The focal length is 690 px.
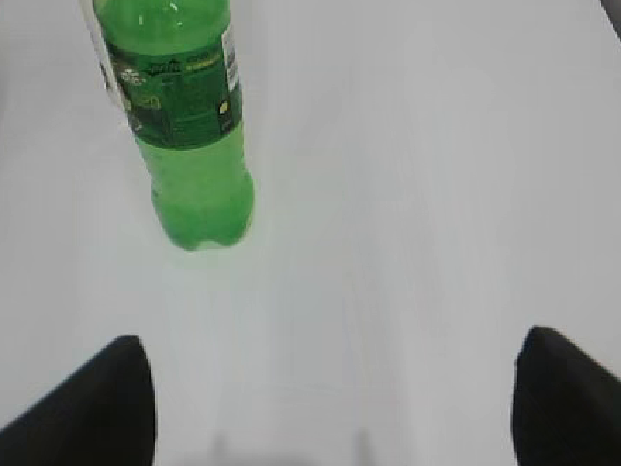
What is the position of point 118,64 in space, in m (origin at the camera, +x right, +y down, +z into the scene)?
(-0.080, -0.070, 0.295)

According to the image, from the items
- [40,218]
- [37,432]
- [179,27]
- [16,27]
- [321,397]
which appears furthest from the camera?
[16,27]

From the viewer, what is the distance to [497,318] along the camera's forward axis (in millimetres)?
379

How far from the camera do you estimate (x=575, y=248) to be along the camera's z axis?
0.406m

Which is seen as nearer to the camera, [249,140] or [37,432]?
[37,432]

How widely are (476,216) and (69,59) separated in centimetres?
33.7

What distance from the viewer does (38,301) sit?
404mm

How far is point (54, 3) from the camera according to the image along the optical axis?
0.603 meters

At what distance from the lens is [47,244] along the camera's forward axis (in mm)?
431

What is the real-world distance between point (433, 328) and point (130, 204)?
208 mm

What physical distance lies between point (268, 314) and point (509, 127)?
21.9 cm

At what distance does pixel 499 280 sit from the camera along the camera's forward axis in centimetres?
39.6

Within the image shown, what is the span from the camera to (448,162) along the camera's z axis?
0.459 meters

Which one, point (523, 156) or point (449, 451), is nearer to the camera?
point (449, 451)

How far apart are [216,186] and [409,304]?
0.126 metres

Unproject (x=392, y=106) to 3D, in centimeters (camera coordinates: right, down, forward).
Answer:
(5.9, -9.2, 49.9)

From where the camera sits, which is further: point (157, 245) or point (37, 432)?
point (157, 245)

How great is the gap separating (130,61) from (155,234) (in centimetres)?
16.2

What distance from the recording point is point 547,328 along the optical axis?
0.374 meters

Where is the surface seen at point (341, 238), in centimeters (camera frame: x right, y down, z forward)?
(1.9, 0.3, 42.3)

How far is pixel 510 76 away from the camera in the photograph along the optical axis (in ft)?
1.675

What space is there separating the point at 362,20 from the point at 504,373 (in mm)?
330

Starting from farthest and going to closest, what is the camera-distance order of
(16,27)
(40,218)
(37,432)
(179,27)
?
1. (16,27)
2. (40,218)
3. (179,27)
4. (37,432)
